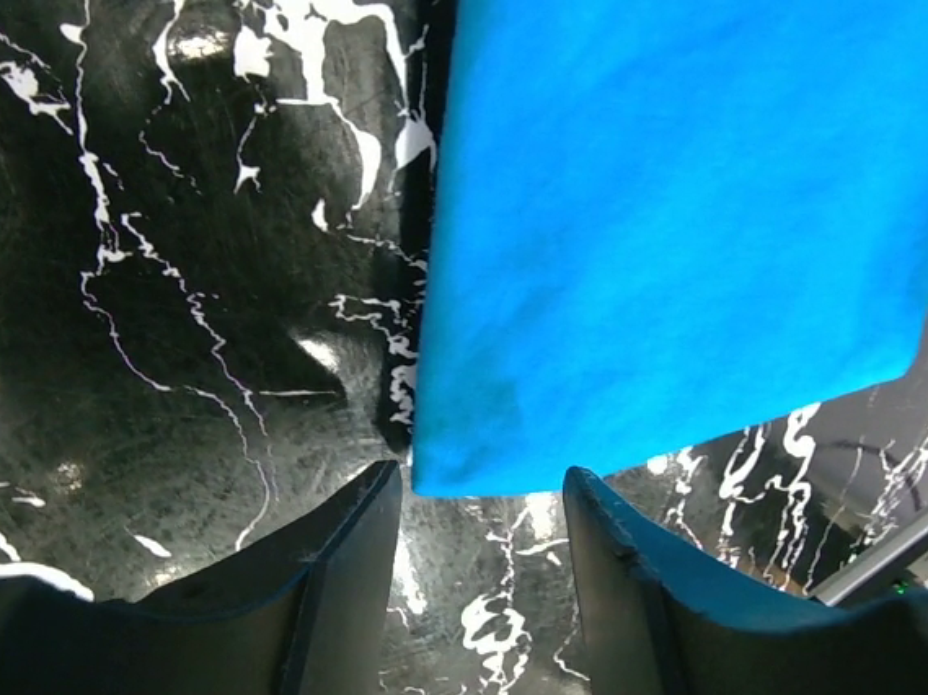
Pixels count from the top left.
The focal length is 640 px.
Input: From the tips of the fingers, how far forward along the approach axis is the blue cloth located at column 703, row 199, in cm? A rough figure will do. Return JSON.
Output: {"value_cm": 7}
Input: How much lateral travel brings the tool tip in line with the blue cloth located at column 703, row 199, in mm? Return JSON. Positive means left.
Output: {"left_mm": -57}
